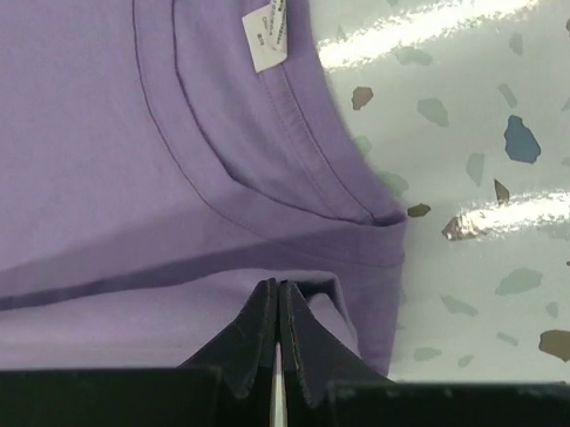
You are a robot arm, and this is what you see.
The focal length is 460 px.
As far as I can tell, the surface at x=560, y=31 is 18.3 cm from the camera.
As far as I can tell, the surface at x=303, y=249 is 23.3 cm from the camera.
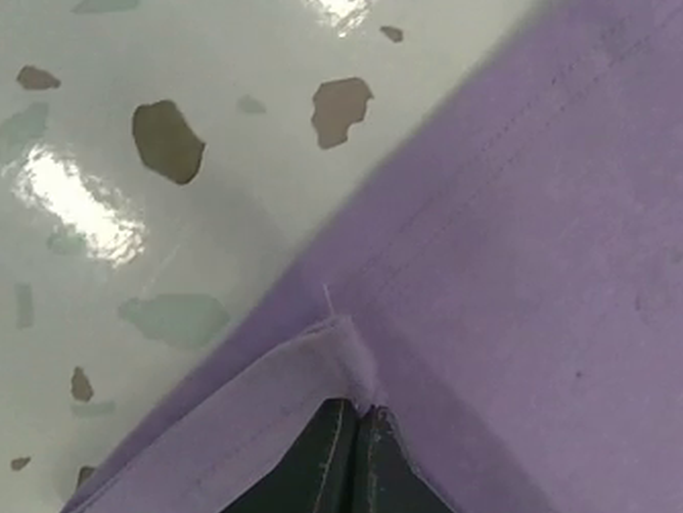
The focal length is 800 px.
As far as I can tell, the surface at x=628, y=348 is 19.3 cm from the camera.
As far as I can tell, the surface at x=649, y=346 is 19.3 cm from the camera.
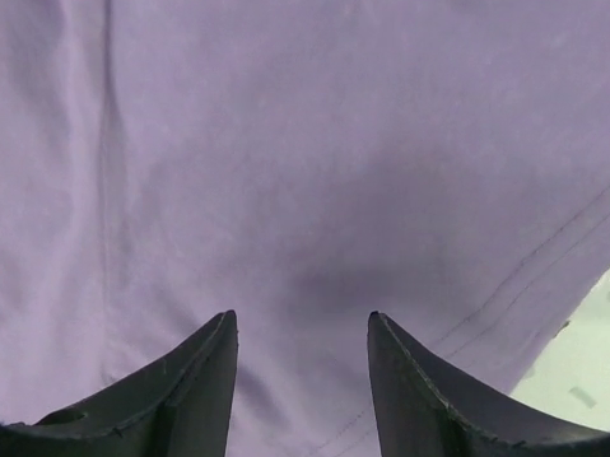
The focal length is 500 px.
As far as I can tell, the surface at x=141, y=294 is 19.5 cm from the camera.
As far as I can tell, the surface at x=324, y=74 is 15.7 cm from the camera.
